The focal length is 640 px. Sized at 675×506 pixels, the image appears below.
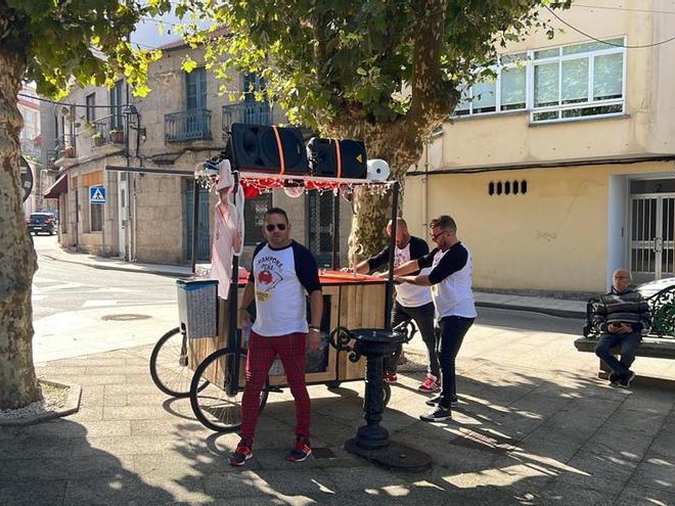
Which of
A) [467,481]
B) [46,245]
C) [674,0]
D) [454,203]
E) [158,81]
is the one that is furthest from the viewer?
[46,245]

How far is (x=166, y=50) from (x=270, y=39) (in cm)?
1668

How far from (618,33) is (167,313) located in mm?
11437

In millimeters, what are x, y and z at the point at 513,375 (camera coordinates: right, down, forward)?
(2053, 1435, 7595)

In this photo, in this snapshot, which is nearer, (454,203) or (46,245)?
(454,203)

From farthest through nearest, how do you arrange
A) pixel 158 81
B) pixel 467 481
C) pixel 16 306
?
1. pixel 158 81
2. pixel 16 306
3. pixel 467 481

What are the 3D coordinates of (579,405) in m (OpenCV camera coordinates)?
(2.34, 1.48, 6.35)

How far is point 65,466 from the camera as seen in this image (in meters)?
4.24

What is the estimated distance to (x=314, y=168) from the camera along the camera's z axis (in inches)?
226

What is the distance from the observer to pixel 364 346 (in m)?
4.83

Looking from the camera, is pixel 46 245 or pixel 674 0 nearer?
pixel 674 0

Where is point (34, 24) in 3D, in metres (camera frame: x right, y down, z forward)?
(-2.65, -2.01, 5.39)

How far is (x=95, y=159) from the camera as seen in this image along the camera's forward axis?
26.9 m

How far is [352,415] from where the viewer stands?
18.9 ft

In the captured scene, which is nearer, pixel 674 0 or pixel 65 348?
pixel 65 348

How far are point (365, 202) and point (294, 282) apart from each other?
377 centimetres

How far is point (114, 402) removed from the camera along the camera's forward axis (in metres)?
5.83

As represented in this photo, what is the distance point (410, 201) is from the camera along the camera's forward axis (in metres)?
18.0

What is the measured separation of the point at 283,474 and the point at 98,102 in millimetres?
25658

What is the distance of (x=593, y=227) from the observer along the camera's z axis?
15.4 meters

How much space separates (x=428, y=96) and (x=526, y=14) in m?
2.29

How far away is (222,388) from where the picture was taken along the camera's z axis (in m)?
5.21

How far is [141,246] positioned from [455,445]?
2099 cm
